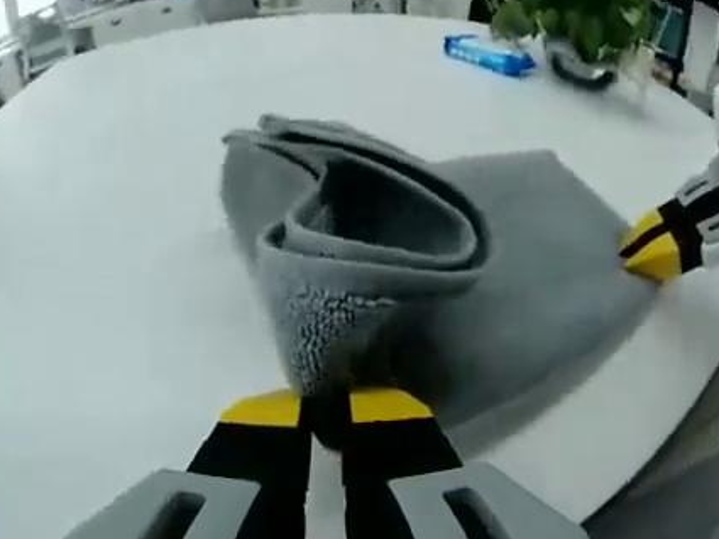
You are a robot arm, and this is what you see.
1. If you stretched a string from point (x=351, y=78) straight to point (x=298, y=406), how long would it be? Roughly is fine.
45 centimetres
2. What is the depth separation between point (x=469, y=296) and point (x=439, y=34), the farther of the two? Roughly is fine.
57 centimetres
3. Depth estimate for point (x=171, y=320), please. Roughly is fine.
17 centimetres
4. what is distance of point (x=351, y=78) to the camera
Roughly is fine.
44 centimetres
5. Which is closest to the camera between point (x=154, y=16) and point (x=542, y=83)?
point (x=542, y=83)
